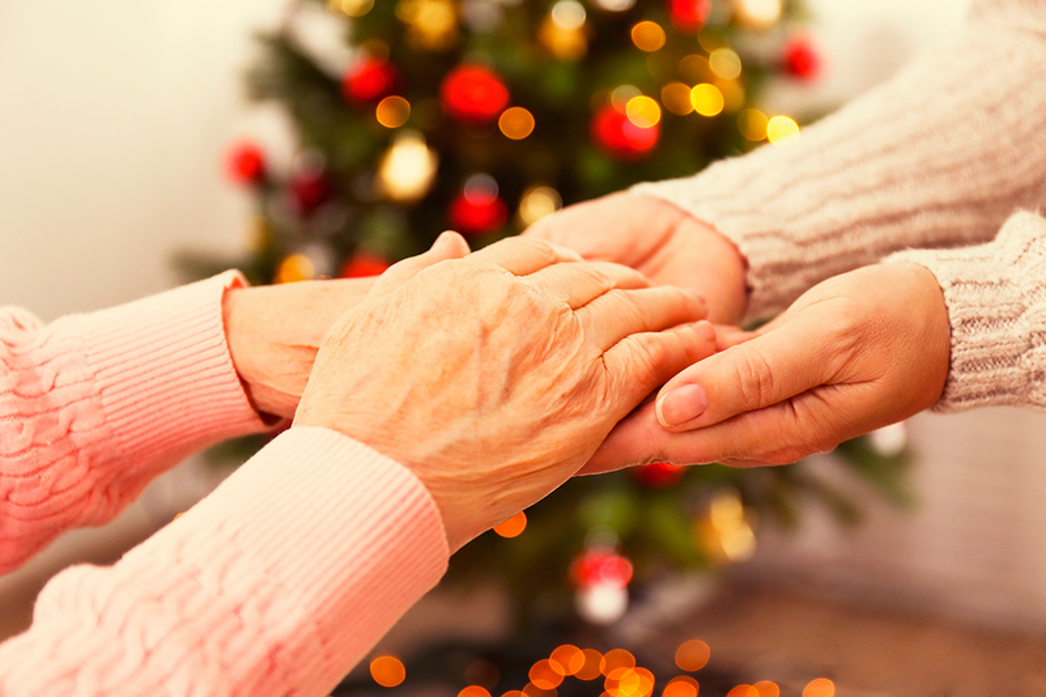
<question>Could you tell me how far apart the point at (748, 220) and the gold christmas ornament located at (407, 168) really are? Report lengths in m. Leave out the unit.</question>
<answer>0.362</answer>
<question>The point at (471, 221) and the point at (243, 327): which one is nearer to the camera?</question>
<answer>point at (243, 327)</answer>
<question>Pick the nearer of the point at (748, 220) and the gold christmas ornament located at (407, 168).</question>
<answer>point at (748, 220)</answer>
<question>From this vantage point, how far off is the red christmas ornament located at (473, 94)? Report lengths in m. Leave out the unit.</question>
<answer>0.839</answer>
